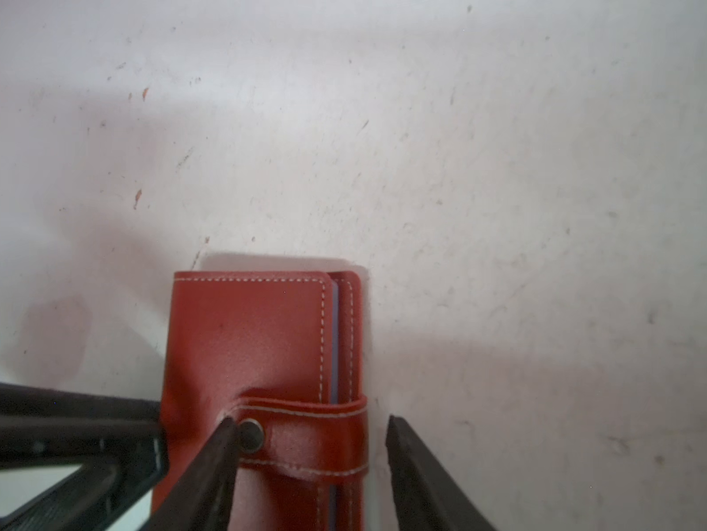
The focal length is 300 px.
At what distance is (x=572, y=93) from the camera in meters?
0.12

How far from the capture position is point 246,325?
105 mm

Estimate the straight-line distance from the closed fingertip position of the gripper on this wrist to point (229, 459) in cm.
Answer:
2.4

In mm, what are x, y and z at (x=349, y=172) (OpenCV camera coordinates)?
(-3, -36, 125)

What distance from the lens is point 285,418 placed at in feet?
0.31

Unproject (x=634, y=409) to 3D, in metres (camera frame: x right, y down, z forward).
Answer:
(0.077, 0.038, 0.097)

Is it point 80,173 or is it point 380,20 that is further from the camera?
point 80,173

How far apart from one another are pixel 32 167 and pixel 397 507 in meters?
0.28

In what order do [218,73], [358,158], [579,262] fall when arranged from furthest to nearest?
[218,73], [358,158], [579,262]

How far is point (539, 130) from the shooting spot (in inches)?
4.54

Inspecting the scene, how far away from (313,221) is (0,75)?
31.2 cm

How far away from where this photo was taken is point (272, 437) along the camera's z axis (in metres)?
0.09

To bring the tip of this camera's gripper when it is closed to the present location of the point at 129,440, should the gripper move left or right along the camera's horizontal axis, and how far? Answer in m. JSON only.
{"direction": "left", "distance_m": 0.053}

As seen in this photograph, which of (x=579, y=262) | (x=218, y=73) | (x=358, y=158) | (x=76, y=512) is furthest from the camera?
(x=218, y=73)

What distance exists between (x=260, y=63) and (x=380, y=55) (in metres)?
0.06

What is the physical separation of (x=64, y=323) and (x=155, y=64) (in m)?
0.15

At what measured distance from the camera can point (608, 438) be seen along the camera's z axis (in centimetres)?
9.6

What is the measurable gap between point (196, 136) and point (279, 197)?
0.205 feet

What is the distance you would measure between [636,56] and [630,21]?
1.3 centimetres

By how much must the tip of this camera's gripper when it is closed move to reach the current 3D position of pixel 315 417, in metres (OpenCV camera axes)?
(0.003, -0.005, 0.001)

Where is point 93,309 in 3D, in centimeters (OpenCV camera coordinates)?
(-14.1, 2.3, 14.1)

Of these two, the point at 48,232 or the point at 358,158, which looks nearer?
the point at 358,158

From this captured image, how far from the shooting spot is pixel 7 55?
8.08 inches

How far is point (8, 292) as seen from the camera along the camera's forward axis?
15.7cm

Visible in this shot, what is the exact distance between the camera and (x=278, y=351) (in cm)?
10.2

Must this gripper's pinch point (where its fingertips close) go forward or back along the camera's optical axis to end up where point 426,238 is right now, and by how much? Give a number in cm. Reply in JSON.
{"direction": "forward", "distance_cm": 2.1}

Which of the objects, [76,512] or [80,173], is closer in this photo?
[76,512]
